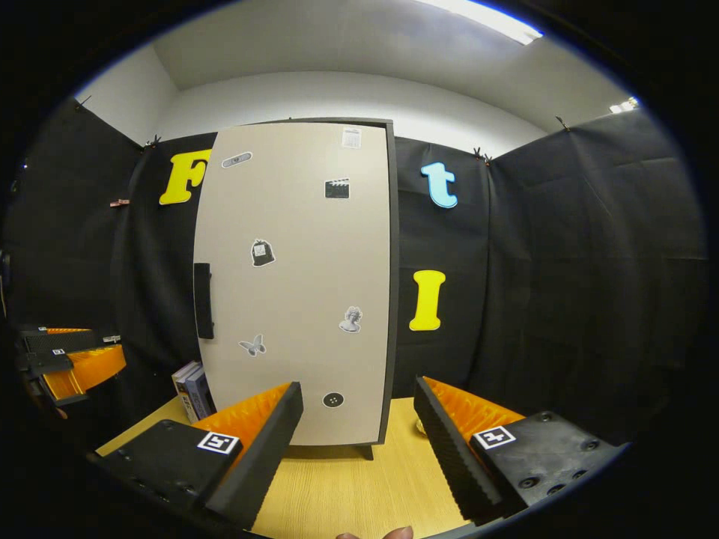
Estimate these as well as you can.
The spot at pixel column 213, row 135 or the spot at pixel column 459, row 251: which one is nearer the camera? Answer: the spot at pixel column 213, row 135
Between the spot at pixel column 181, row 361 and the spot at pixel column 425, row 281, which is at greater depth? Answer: the spot at pixel column 425, row 281
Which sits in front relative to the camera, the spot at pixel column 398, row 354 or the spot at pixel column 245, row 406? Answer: the spot at pixel column 245, row 406
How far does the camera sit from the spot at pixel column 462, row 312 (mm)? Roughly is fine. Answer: 1096 mm
